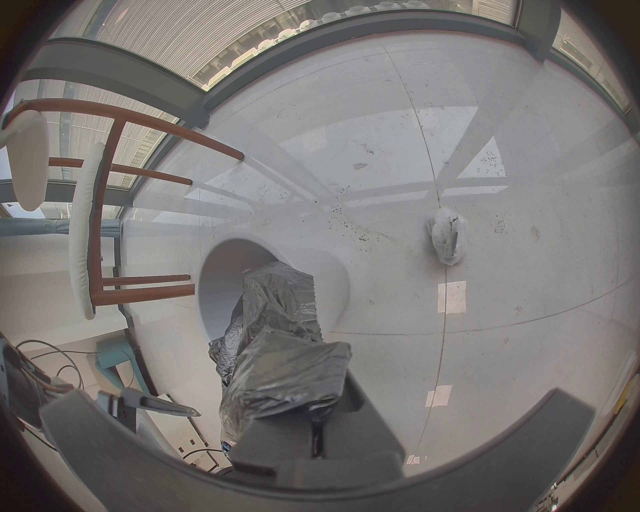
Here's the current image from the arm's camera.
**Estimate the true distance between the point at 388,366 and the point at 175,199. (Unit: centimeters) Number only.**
111.7

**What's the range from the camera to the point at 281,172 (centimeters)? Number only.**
45.3

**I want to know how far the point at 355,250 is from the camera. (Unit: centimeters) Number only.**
38.7

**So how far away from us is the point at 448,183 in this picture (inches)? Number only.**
11.7

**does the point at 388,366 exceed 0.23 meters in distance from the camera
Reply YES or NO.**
YES

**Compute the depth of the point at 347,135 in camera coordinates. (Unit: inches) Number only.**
14.8

